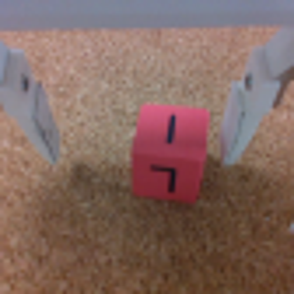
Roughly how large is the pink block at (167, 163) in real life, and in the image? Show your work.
Actual span: about 4.8 cm
Opposite edges: (164, 199), (174, 105)
Apparent span = sqrt((174 - 164)^2 + (199 - 105)^2) = 95 px
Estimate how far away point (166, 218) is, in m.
0.185
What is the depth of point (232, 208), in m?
0.190
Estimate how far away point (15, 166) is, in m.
0.206
